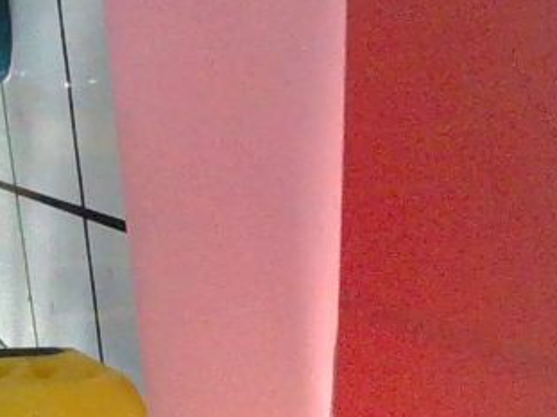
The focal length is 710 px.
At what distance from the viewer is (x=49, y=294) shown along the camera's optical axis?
0.312 meters

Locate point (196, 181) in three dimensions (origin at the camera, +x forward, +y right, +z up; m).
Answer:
(0.173, -0.020, 0.006)

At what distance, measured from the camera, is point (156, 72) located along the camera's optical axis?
182mm

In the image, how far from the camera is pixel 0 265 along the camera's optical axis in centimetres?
39.4

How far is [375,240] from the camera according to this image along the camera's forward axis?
0.118 meters

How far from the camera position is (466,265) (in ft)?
0.332

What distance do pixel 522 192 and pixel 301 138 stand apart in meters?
0.050

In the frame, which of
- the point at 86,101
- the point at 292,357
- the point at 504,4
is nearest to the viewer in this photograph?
the point at 504,4

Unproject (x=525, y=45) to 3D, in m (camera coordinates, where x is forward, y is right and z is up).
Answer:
(0.088, 0.031, 0.020)

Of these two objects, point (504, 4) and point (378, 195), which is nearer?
point (504, 4)

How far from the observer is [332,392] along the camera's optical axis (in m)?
0.128

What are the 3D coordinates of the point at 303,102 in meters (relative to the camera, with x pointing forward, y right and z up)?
(0.129, 0.005, 0.019)

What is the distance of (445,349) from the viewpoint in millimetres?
107

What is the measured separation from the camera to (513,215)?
93 millimetres

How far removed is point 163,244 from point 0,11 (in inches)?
6.17

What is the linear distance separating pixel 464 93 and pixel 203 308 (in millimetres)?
104

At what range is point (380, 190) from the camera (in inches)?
4.53

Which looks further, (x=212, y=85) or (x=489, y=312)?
(x=212, y=85)

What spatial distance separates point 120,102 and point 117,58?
1.3 cm

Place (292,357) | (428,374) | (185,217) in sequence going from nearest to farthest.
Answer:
(428,374)
(292,357)
(185,217)

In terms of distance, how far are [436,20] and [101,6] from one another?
0.442 feet

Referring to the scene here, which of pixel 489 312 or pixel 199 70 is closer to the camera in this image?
pixel 489 312

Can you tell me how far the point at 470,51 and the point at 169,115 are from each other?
10.0 cm
